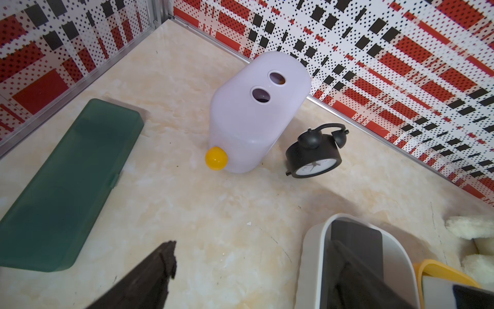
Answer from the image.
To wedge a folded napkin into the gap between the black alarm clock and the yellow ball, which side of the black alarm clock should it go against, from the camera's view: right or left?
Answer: left
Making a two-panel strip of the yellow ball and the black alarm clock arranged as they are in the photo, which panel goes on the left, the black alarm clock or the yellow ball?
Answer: the yellow ball
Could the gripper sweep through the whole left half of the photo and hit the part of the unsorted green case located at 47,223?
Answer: yes
